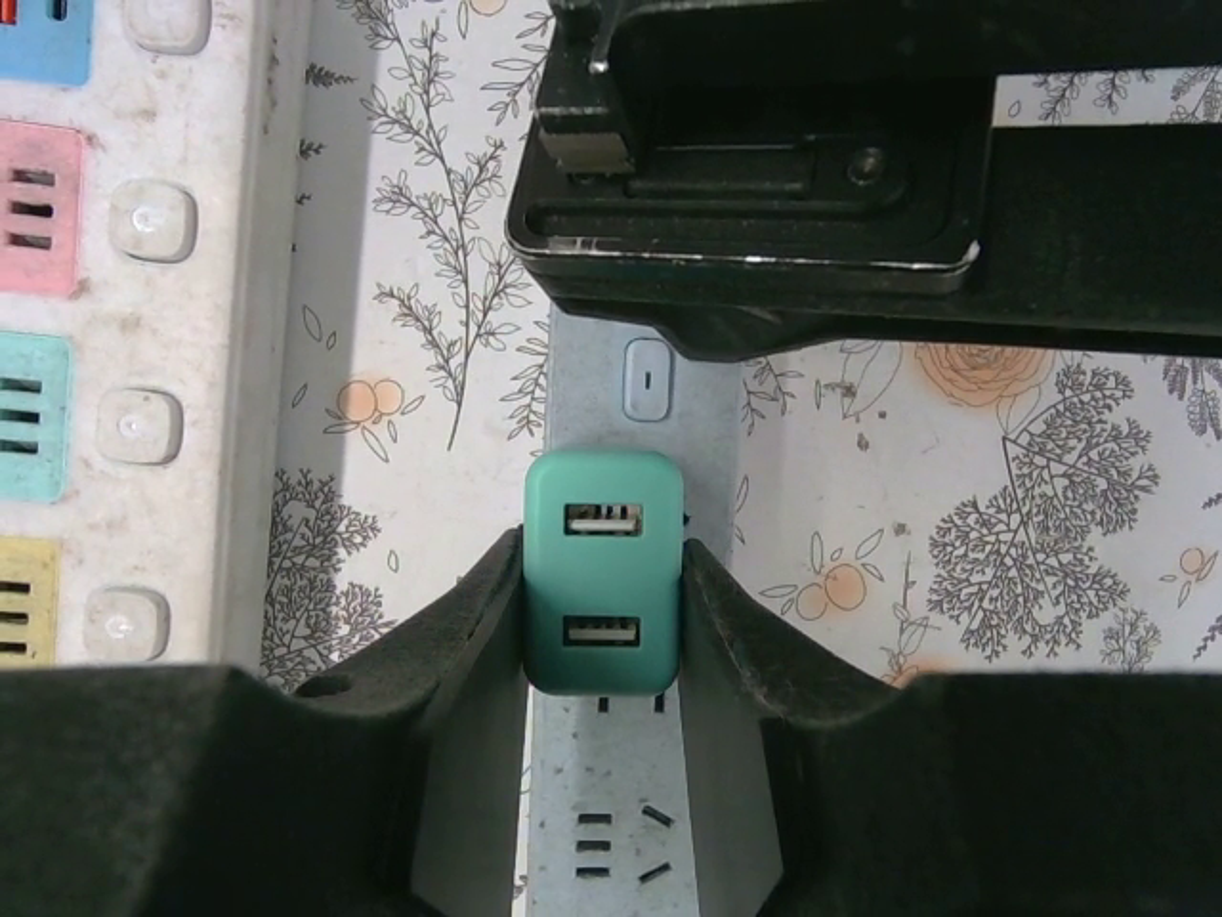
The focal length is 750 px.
Prompt: Determine the physical width of the teal plug at pixel (604,511). Give it in cm.
Response: approx. 2.5cm

Prompt: From the camera, how far is the teal plug at pixel (604,511)? Give it in cm.
Response: approx. 12.0cm

